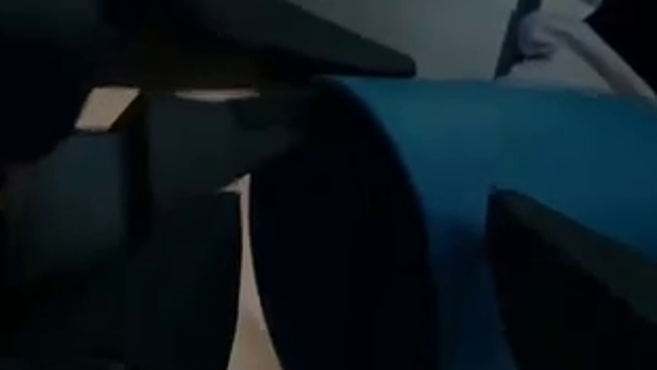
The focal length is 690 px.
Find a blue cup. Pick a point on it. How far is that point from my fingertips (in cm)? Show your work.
Where the fingertips would meet: at (362, 228), depth ≈ 11.0 cm
Blue cup: at (370, 197), depth ≈ 16.9 cm
Ahead = object depth − fingertip depth = 16.9 − 11.0 = 5.9 cm
Right of the fingertips ≈ 0.8 cm
Down from the fingertips ≈ 0.3 cm
Straight-line distance = √(ahead² + right² + down²) = √(5.9² + 0.8² + 0.3²) = 6.0 cm
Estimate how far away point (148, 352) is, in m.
0.06
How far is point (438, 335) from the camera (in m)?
0.11
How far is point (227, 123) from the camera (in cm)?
12.6
